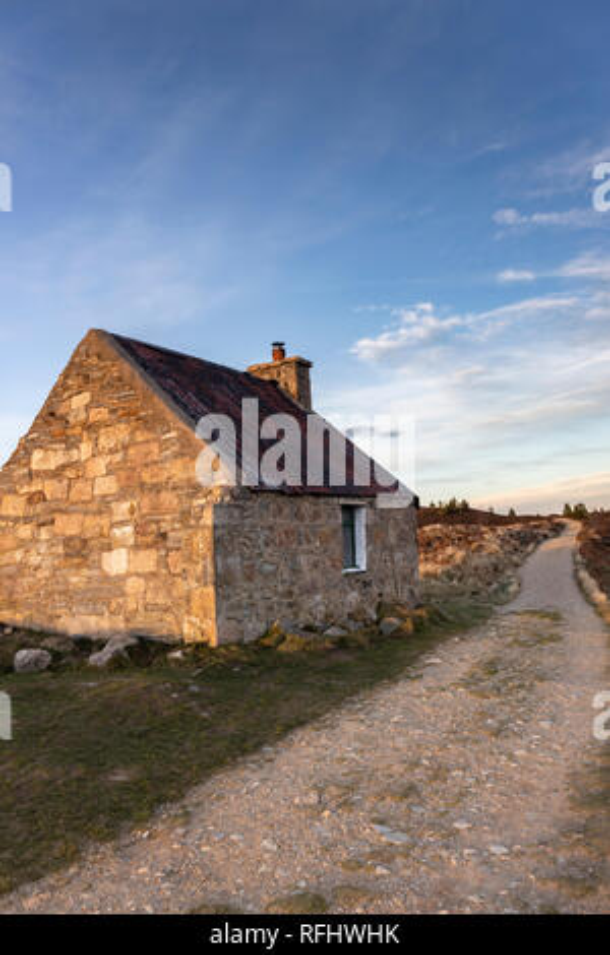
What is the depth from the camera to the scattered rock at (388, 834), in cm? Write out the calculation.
Opposite edges: (373, 828), (409, 841)
Real span parallel to the image plane: about 27.4 cm
Span in the image = sqrt((409 - 373)^2 + (841 - 828)^2) = 38 px
Focal length: about 630 px
Depth = focal length * real span / span in the image = 630 * 27.4 / 38 = 454.3 cm
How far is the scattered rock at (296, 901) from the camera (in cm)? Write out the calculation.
Opposite edges: (266, 905), (327, 904)
Real span parallel to the image plane: about 36.2 cm
Span in the image = sqrt((327 - 266)^2 + (905 - 904)^2) = 61 px
Depth = focal length * real span / span in the image = 630 * 36.2 / 61 = 373.9 cm
